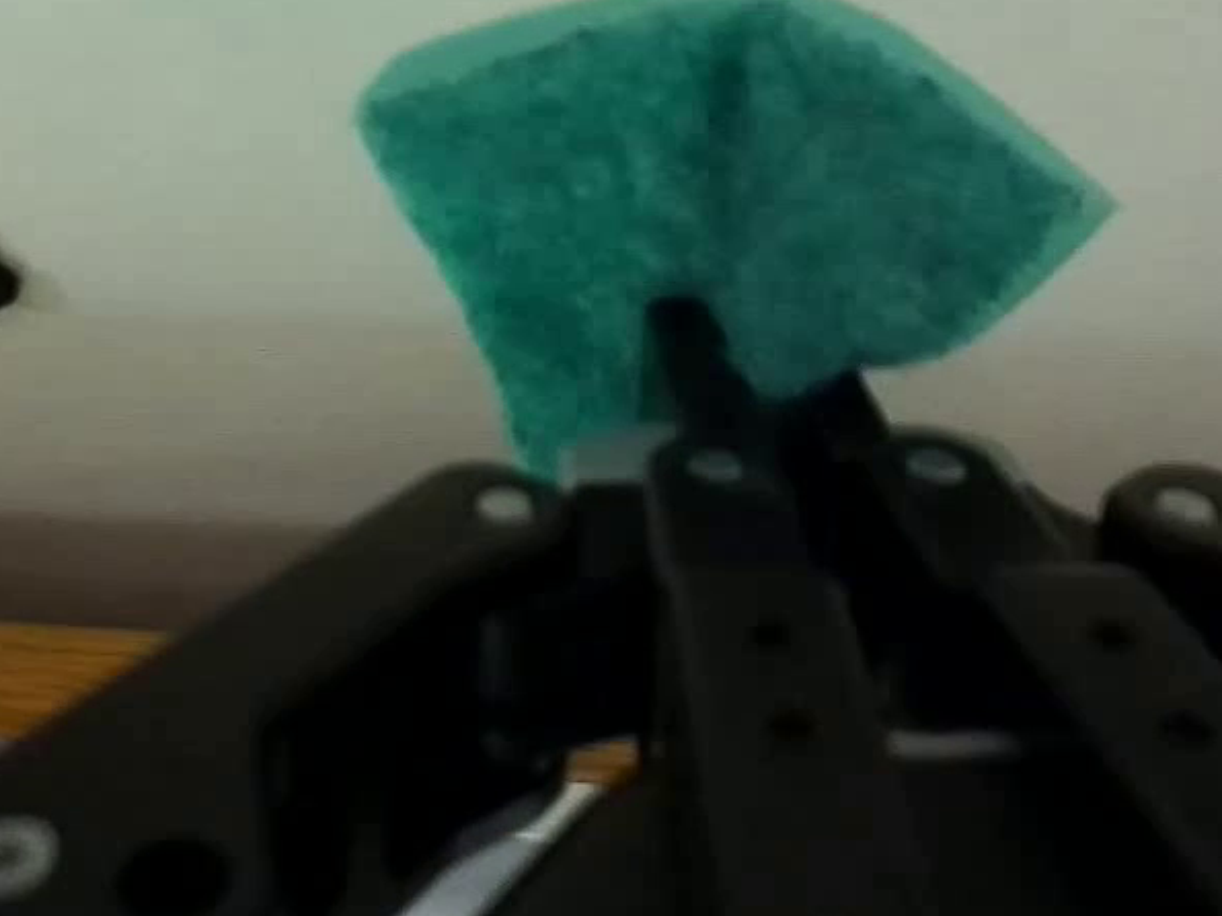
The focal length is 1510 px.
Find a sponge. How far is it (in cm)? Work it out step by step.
Position in the image: (705, 142)
Edges: (443, 272), (997, 103)
Span in pixels = sqrt((997 - 443)^2 + (272 - 103)^2) = 579 px
Physical span: about 5.9 cm
Distance = focal length * physical span / span in pixels = 1510 * 5.9 / 579 = 15.4 cm
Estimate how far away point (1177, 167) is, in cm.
28.8
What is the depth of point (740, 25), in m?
0.151
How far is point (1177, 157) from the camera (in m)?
0.286
